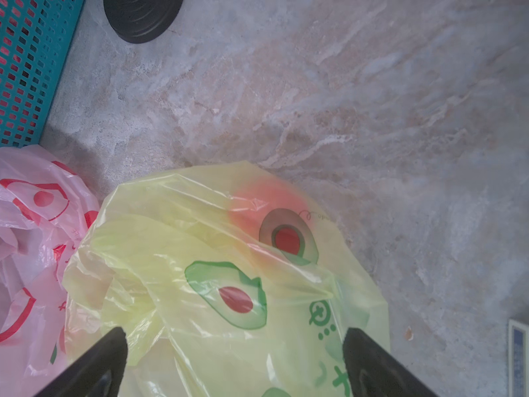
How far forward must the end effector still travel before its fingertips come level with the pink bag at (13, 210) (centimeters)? Roughly 18 cm ahead of the tips.
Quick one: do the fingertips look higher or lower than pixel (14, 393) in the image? In the image, the fingertips appear higher than pixel (14, 393).
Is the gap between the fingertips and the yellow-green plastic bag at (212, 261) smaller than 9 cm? Yes
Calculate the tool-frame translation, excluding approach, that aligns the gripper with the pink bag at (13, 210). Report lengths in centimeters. The gripper should go 28 cm left and 4 cm down.
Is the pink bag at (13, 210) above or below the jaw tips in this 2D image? The pink bag at (13, 210) appears above the jaw tips in the 2D image.
